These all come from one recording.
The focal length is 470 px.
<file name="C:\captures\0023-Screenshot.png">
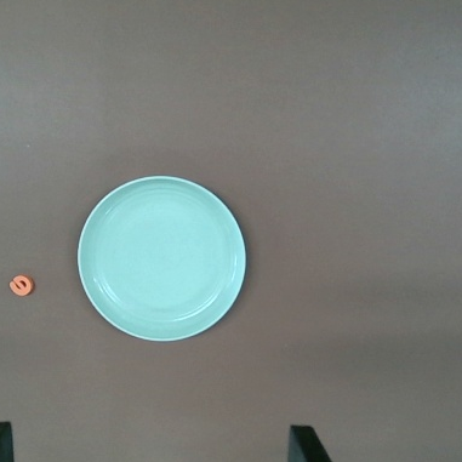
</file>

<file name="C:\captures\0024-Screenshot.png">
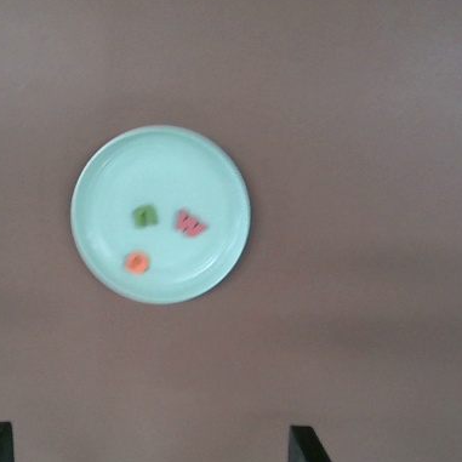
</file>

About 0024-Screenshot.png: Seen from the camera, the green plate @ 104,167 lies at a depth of 53 centimetres.
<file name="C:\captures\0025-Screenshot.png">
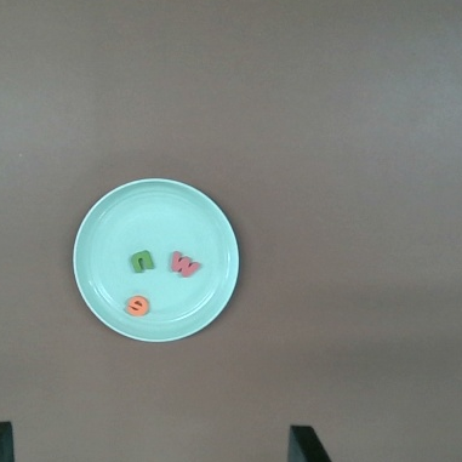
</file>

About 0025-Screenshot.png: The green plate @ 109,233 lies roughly 43 centimetres from the fingertips.
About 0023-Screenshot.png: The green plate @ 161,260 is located 42 centimetres from the end effector's fingertips.
